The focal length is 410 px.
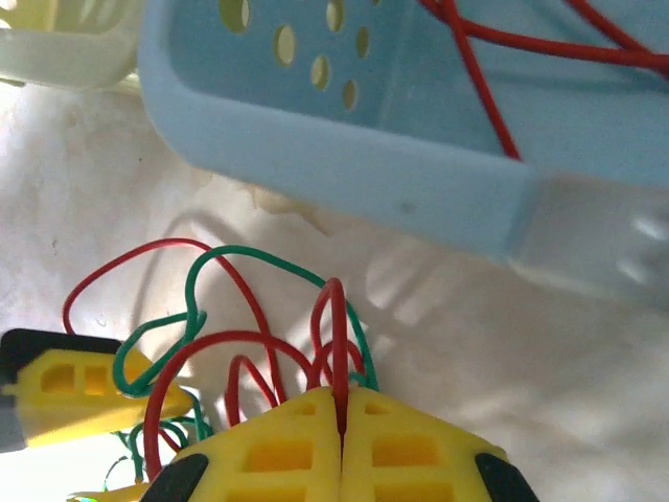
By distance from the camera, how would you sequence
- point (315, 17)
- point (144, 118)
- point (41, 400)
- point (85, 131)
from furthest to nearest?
point (85, 131), point (144, 118), point (41, 400), point (315, 17)

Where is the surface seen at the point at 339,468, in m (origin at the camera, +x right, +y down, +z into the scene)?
(0.001, 0.032, 0.061)

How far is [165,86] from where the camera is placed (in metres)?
0.065

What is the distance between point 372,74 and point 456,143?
0.033 m

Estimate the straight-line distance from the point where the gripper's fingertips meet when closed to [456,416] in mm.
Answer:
53

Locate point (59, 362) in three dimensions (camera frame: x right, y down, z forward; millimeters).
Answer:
(-93, 36, 137)

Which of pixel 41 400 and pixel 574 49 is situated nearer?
pixel 574 49

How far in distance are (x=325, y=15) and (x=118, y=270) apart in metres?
0.159

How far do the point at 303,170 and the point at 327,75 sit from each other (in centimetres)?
6.3

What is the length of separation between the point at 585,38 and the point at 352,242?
88 millimetres

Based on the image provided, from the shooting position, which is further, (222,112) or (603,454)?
(603,454)

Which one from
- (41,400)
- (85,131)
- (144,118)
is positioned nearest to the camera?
(41,400)

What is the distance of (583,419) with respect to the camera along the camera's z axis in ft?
0.368

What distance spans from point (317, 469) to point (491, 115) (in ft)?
0.344

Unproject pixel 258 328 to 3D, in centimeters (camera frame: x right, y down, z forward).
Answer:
(-3.0, 2.9, 16.2)

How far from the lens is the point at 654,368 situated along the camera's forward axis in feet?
0.344

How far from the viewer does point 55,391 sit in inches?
5.32

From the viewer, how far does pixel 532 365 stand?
0.118 m

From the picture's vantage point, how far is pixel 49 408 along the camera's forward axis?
13.0 centimetres

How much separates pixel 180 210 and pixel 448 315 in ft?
0.403

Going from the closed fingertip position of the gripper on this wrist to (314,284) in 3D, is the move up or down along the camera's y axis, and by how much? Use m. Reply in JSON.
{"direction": "up", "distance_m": 0.025}

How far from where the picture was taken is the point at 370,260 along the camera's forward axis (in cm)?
14.1

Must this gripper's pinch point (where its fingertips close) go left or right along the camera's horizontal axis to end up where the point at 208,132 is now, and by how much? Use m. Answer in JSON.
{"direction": "left", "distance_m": 0.019}

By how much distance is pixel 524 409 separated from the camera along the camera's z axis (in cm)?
11.9

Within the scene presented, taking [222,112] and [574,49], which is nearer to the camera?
[222,112]

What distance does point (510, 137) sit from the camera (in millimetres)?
117

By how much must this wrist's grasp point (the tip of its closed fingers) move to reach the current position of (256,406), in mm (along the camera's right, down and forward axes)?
(-31, 24, 69)
